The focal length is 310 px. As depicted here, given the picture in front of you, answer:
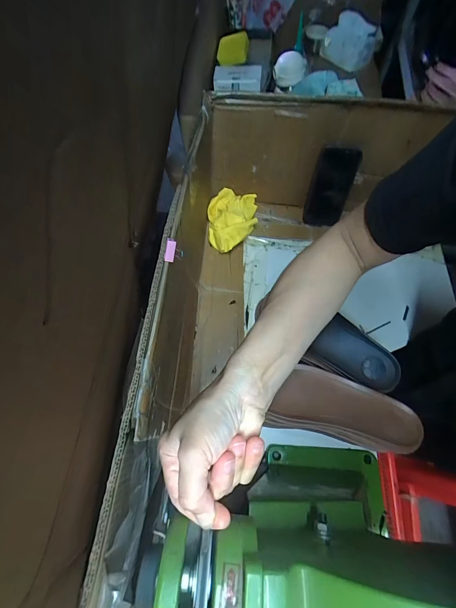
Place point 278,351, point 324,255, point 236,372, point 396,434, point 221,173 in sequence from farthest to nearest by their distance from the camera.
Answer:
1. point 221,173
2. point 396,434
3. point 324,255
4. point 278,351
5. point 236,372

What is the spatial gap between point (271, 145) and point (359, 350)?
40.9 cm

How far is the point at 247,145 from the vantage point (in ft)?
2.014

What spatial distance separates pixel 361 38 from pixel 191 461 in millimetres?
1060

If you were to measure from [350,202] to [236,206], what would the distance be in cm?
25.0

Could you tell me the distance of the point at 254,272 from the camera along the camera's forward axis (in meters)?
0.646

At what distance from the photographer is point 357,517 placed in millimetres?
310

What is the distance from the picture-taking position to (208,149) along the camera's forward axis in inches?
24.03

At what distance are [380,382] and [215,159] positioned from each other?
52.6cm

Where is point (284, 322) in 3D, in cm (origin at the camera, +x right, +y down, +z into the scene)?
(5.3, 1.7, 28.8)

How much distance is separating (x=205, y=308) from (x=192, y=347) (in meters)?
0.083

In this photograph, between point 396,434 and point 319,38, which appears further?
point 319,38

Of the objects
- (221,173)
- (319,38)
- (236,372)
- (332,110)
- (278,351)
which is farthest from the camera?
(319,38)

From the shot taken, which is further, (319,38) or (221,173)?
(319,38)

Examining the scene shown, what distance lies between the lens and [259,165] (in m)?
0.633

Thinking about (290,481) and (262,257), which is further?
(262,257)

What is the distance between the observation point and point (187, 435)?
0.222m

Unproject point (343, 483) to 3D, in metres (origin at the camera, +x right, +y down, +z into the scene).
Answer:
(0.179, 0.280, 0.476)

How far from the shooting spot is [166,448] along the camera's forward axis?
0.243 m

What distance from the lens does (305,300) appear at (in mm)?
297

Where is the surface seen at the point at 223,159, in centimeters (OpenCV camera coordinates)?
(-1.0, -30.2, 63.9)

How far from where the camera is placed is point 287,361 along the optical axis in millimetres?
284

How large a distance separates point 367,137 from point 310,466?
1.853ft
